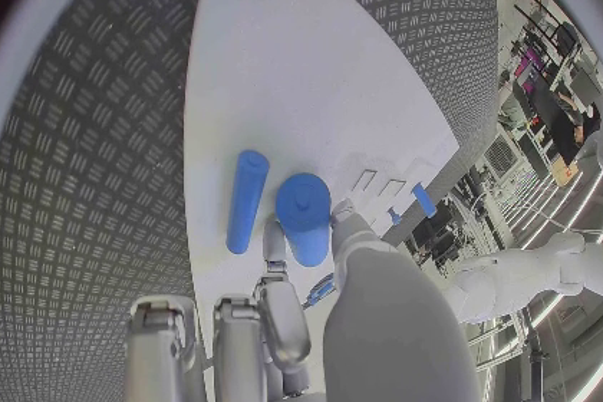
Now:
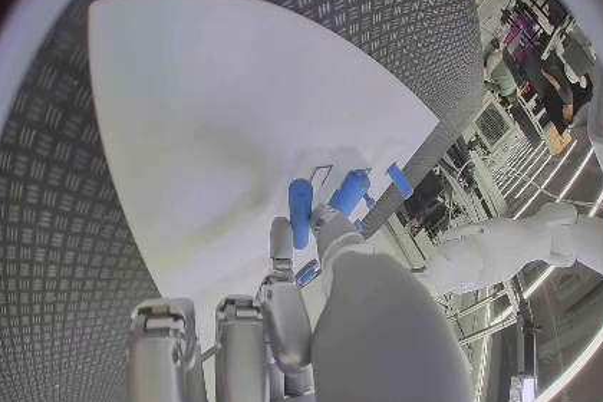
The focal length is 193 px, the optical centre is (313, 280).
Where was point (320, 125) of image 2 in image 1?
[370, 128]
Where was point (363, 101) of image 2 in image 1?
[406, 114]
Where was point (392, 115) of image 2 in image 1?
[425, 133]
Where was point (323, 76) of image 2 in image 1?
[381, 81]
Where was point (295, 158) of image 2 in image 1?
[343, 156]
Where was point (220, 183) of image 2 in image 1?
[276, 161]
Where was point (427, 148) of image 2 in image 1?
[447, 171]
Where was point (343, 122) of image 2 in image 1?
[388, 131]
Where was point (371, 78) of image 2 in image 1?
[415, 93]
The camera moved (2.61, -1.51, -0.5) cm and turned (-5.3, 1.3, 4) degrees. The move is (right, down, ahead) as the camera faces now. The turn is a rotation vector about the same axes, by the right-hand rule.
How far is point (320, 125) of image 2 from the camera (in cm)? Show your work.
Match in image 1: (370, 128)
Lens distortion: too large to triangulate
Estimated depth ~ 11.4 cm
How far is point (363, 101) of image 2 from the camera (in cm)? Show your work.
Match in image 1: (406, 114)
Lens distortion: too large to triangulate
Estimated depth ~ 11.8 cm
